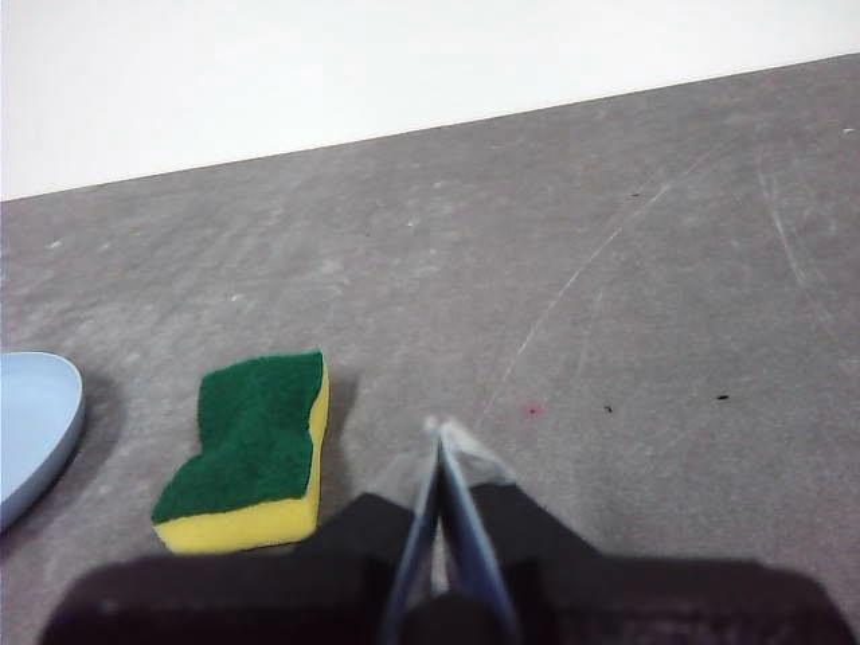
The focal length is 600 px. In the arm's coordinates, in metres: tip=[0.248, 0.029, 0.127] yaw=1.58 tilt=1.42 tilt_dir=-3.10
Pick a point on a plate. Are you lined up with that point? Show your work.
Plate: at (34, 423)
Going straight down, the gripper lands: below the image
Gap right in the image: about -0.268 m
Gap up in the image: about 0.186 m
Image right, in the arm's axes = (cos(yaw), sin(yaw)) = (cos(1.58), sin(1.58)) = (-0.009, 1.000)
Image up, in the arm's axes = (-sin(yaw), cos(yaw)) = (-1.000, -0.009)
Move = gap right * image right + gap up * image up = -0.268 * (-0.009, 1.000) + 0.186 * (-1.000, -0.009) = (-0.184, -0.270) m
Target = tip + move = (0.248, 0.029) + (-0.184, -0.270) = (0.064, -0.241) m
Length of the move = sqrt((-0.184)^2 + (-0.270)^2) = 0.327 m
Lined up (within 0.02 m)? 0.327 >= 0.02, so no
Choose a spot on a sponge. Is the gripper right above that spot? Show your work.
Sponge: at (251, 448)
Going straight down, the gripper lands: below the image
Gap right in the image: about -0.097 m
Gap up in the image: about 0.103 m
Image right, in the arm's axes = (cos(yaw), sin(yaw)) = (cos(1.58), sin(1.58)) = (-0.009, 1.000)
Image up, in the arm's axes = (-sin(yaw), cos(yaw)) = (-1.000, -0.009)
Move = gap right * image right + gap up * image up = -0.097 * (-0.009, 1.000) + 0.103 * (-1.000, -0.009) = (-0.102, -0.098) m
Target = tip + move = (0.248, 0.029) + (-0.102, -0.098) = (0.146, -0.069) m
Length of the move = sqrt((-0.102)^2 + (-0.098)^2) = 0.141 m
Lined up (within 0.02 m)? 0.141 >= 0.02, so no
